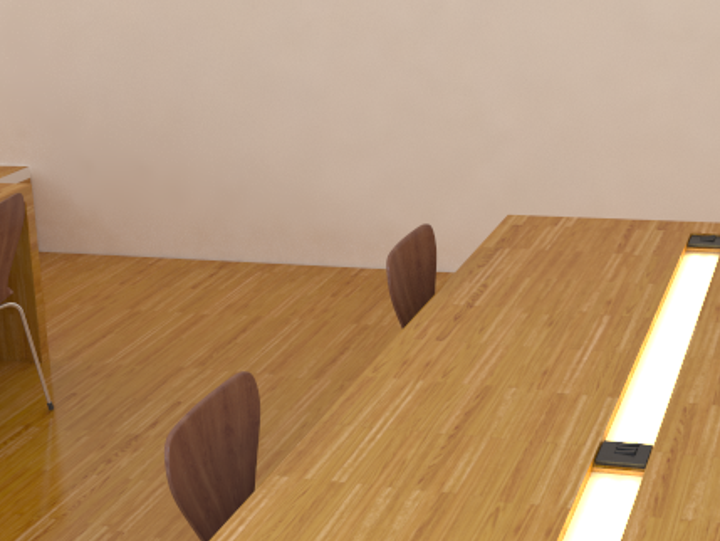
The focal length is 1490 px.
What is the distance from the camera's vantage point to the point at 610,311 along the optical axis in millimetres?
3323

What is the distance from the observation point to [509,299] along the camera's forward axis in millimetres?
3437

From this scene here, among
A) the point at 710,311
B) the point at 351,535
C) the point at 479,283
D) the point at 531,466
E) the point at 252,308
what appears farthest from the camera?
the point at 252,308

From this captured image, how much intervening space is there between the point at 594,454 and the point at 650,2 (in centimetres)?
308

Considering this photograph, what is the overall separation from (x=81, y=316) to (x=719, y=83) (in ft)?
8.06

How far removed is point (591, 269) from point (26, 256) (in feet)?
6.83

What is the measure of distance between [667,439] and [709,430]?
0.09 metres

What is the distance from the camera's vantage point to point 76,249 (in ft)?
20.8

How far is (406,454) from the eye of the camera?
102 inches

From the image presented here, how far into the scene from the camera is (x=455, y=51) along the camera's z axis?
5580mm

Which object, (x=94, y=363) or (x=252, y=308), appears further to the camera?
(x=252, y=308)

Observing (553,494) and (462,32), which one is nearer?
(553,494)

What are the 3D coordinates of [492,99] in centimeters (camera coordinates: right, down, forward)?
(50, -64, 559)

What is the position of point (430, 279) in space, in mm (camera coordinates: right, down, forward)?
(179, 23, 3781)

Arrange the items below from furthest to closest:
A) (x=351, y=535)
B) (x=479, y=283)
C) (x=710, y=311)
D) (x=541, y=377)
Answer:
(x=479, y=283) > (x=710, y=311) > (x=541, y=377) > (x=351, y=535)

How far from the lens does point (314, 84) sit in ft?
19.0

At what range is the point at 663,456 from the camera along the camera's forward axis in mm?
2550

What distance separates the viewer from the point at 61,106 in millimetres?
6172

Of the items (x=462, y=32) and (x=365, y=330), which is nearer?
(x=365, y=330)

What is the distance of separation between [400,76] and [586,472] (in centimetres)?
336

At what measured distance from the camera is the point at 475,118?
5626 mm

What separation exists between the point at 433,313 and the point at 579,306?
1.08 ft

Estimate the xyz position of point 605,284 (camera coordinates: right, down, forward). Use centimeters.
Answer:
(58, 3, 352)
